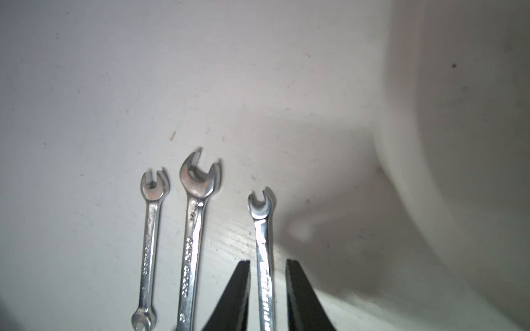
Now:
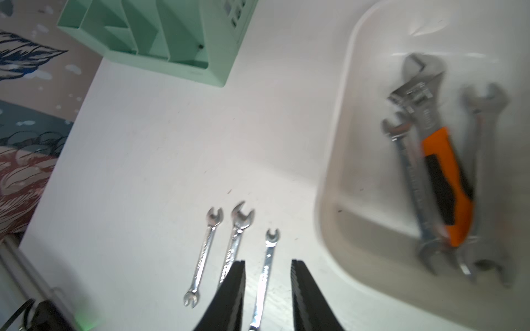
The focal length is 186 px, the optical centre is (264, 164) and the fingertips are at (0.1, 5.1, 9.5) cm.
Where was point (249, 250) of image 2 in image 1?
[224, 232]
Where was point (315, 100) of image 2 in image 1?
out of view
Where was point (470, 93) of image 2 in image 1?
out of view
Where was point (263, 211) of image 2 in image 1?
[238, 161]
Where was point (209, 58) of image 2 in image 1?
out of view
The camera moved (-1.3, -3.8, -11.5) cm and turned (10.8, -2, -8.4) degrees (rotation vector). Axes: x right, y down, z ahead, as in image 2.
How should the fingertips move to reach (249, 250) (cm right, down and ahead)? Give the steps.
Match in image 1: (224, 232)
Lens distortion: small
Corrected for the turn = (224, 232) rotated by (-10.8, 2, 8.4) degrees = (215, 267)
Shift in x = 215 - 249 = -34 px
Pixels from centre = 215 - 264 = -49 px
Depth = (focal length * move right - pixels from centre * move ahead) / shift = (186 * (-1.3) - (-49) * (-11.5)) / (-34) = (-241.8 - 563.5) / (-34) = -805.3 / (-34) = 23.7 cm
Right of the camera ~ -2.0 cm
Down from the camera ~ 10.3 cm
Offset = (right, down, depth) - fingertips = (-2.0, 10.3, 23.7) - (0.1, 5.1, 9.5) = (-2.1, 5.2, 14.2) cm
Between the fingers? no
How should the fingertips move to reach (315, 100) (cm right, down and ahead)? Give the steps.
Match in image 1: out of view, so can't triangulate
Estimated depth ~ 24.2 cm
Right of the camera ~ 6.6 cm
Down from the camera ~ -7.7 cm
Offset = (right, down, depth) - fingertips = (6.6, -7.7, 24.2) - (0.1, 5.1, 9.5) = (6.5, -12.8, 14.7) cm
Between the fingers? no
